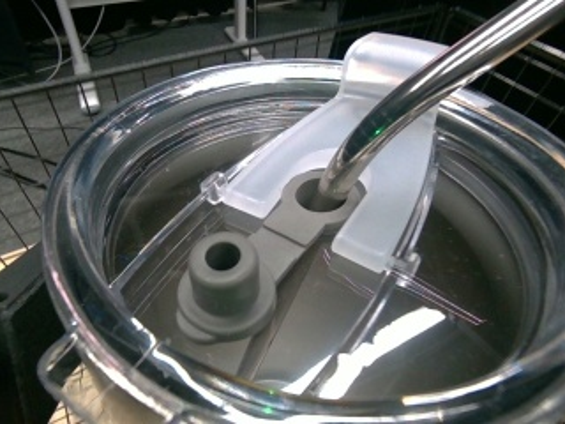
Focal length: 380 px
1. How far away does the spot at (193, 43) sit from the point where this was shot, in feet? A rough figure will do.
6 feet
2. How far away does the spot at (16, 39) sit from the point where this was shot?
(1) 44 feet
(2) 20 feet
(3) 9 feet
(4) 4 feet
(4)
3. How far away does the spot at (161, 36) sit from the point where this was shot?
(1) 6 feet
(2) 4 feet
(1)
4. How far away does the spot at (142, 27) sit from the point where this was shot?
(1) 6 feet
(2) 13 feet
(1)
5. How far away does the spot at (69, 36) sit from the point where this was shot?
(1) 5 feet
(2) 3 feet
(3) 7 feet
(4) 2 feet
(1)
